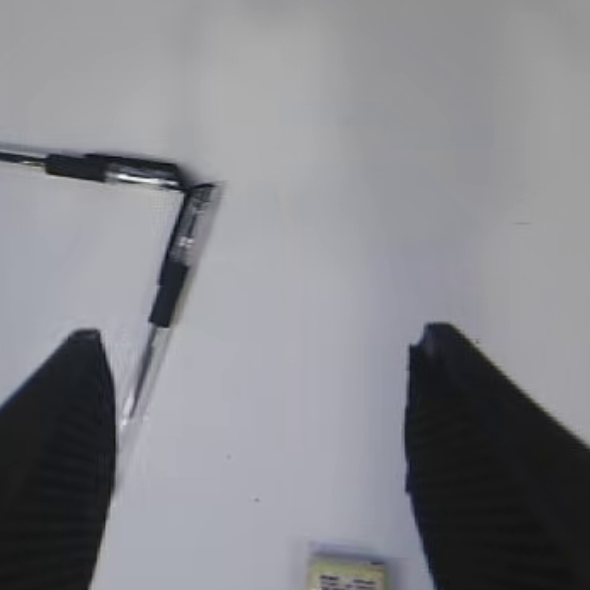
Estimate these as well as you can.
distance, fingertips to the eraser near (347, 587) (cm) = 27.1
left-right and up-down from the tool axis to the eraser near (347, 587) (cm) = 4.0 to the right, 22.6 down
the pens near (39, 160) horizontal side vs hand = left
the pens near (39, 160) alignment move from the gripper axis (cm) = 9.8 to the left, 8.6 down
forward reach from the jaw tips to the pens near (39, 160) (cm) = 27.0
